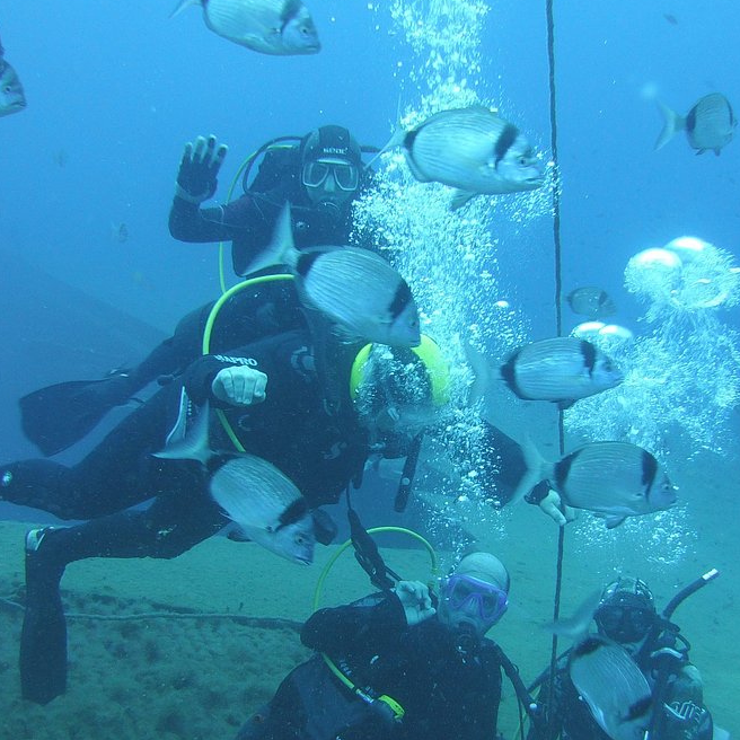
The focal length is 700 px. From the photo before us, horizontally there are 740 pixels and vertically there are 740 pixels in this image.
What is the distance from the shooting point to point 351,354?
3.77m

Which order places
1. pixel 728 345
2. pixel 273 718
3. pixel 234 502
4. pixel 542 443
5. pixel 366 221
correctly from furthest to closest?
pixel 728 345 → pixel 542 443 → pixel 366 221 → pixel 273 718 → pixel 234 502

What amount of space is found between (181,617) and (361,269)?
3703 mm

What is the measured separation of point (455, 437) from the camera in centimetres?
616

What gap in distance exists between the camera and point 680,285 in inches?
677

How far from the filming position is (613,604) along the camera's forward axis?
15.2ft

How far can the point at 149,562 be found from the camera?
23.2 feet

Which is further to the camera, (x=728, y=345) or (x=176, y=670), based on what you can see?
(x=728, y=345)

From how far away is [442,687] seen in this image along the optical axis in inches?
145

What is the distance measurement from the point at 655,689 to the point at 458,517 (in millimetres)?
8097

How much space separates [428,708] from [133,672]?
2.18 m

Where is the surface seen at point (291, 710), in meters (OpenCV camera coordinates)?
(-0.41, 1.78, 3.57)

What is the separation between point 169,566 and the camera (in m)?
7.04

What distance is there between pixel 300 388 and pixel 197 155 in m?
2.02

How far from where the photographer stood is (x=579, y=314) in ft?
29.4

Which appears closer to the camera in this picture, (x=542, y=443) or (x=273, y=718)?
(x=273, y=718)

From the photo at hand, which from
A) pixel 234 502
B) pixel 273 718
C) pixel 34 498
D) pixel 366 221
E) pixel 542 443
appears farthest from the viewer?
pixel 542 443

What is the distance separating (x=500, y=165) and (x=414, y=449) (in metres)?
1.65

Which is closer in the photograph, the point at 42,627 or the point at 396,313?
the point at 396,313

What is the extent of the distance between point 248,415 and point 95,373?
11.9 meters

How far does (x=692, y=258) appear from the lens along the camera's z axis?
1869 centimetres

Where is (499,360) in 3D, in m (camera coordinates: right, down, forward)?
(0.59, -0.03, 3.18)

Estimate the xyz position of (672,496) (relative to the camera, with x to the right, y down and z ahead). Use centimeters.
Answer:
(132, 56, 298)
